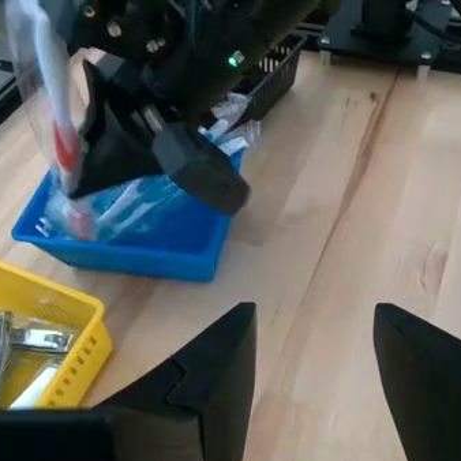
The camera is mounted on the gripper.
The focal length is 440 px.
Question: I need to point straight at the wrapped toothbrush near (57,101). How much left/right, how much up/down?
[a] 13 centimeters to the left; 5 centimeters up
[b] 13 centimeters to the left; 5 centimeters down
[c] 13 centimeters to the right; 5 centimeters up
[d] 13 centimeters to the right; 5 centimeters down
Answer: [a] 13 centimeters to the left; 5 centimeters up

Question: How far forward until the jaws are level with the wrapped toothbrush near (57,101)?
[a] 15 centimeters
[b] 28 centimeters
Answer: [a] 15 centimeters

